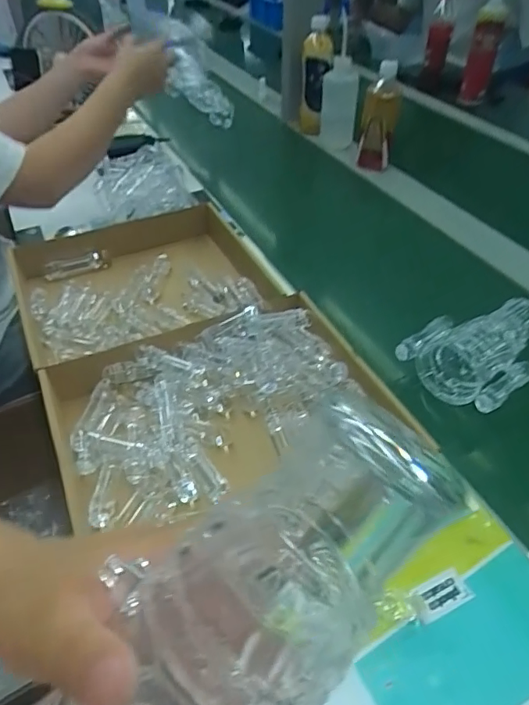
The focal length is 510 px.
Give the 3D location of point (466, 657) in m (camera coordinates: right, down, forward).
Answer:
(0.156, 0.236, 0.384)

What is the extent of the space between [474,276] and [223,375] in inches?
19.67

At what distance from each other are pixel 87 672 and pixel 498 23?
147.7 centimetres

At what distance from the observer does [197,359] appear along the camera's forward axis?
0.573 metres

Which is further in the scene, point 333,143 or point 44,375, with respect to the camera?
point 333,143

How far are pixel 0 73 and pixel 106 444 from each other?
1.424 m

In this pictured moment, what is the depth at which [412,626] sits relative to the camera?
40.0 centimetres

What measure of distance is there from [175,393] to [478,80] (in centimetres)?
115.1

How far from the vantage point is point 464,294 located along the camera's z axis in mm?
865

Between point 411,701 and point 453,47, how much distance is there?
180.3 cm

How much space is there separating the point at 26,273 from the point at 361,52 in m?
1.325

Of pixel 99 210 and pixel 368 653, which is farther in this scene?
pixel 99 210

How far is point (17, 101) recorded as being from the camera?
1.012 meters

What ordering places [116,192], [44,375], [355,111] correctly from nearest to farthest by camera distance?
[44,375], [116,192], [355,111]

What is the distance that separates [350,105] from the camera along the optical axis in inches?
42.20

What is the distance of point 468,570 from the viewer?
0.430m

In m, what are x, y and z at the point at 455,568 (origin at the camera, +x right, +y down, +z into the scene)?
(0.164, 0.186, 0.430)

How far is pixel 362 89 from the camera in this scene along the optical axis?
1036 millimetres

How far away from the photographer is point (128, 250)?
30.91 inches

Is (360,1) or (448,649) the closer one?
(448,649)

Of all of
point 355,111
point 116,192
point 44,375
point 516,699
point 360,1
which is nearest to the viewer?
point 516,699

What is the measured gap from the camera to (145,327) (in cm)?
66.7

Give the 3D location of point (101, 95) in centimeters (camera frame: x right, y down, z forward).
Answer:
(-25.1, -39.5, 80.6)
